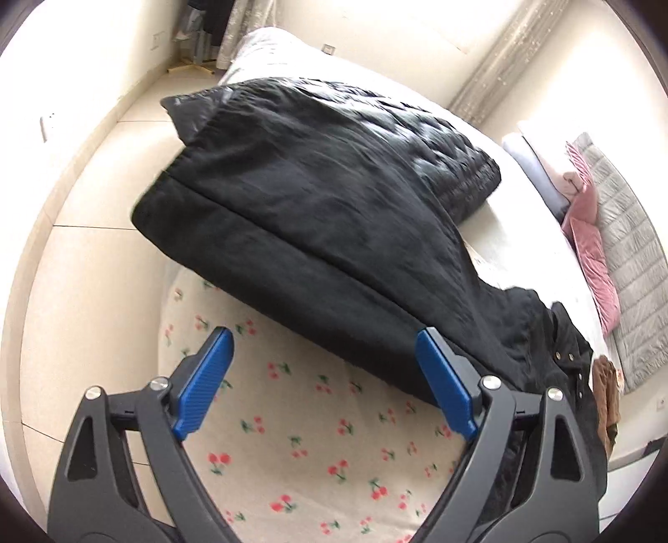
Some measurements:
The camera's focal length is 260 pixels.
For my depth test, please say which of the point at 479,189 and the point at 513,94 is the farther object.
The point at 513,94.

What's the distance between the point at 117,372 and the point at 443,84? No need to be exact.
258 cm.

whats closer to the camera the point at 339,130 or the point at 117,372
The point at 339,130.

What's the z-distance of the point at 474,246 from the camera? No need to be exact.
36 cm.

Distance between the point at 474,246 and the point at 339,130 please
No need to be exact.
29 cm.

